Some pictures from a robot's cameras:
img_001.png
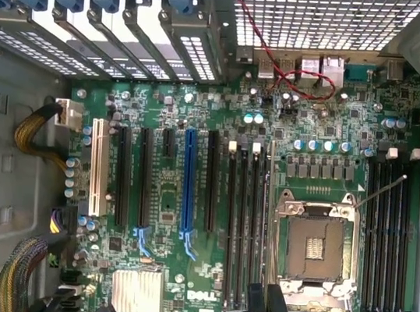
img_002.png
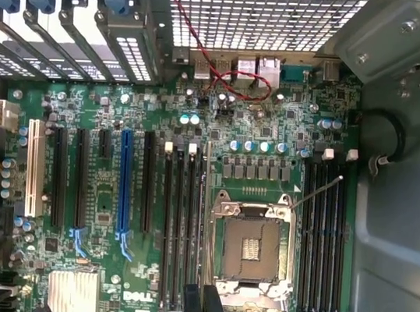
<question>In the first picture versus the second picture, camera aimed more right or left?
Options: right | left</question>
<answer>left</answer>
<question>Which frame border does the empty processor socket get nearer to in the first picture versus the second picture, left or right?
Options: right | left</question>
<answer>right</answer>
